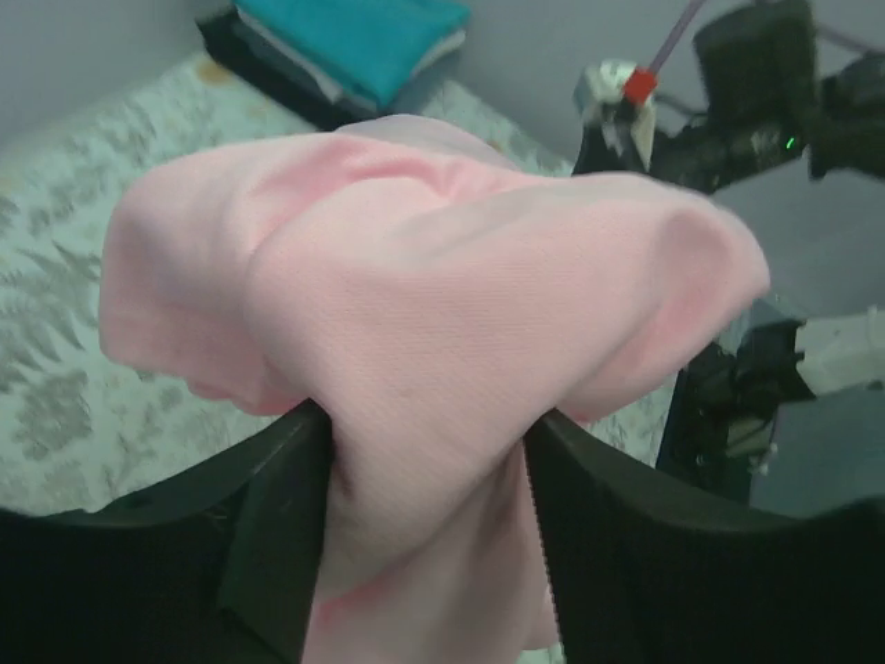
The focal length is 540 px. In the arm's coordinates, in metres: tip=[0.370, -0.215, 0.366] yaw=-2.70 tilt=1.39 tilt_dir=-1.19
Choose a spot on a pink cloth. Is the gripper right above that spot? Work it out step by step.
Pink cloth: at (376, 270)
Going straight down, the gripper lands at: (426, 402)
Offset right in the picture ≈ -0.025 m
Offset up in the picture ≈ 0.013 m
Picture right, in the arm's axes = (cos(yaw), sin(yaw)) = (cos(-2.70), sin(-2.70)) = (-0.904, -0.427)
Picture up, in the arm's axes = (-sin(yaw), cos(yaw)) = (0.427, -0.904)
Move = offset right × picture right + offset up × picture up = -0.025 × (-0.904, -0.427) + 0.013 × (0.427, -0.904) = (0.028, -0.001) m
New position = tip + move = (0.370, -0.215) + (0.028, -0.001) = (0.398, -0.216) m
Length of the move = √(0.028² + (-0.001)²) = 0.028 m
Lined up (within 0.02 m)? 0.028 ≥ 0.02, so no
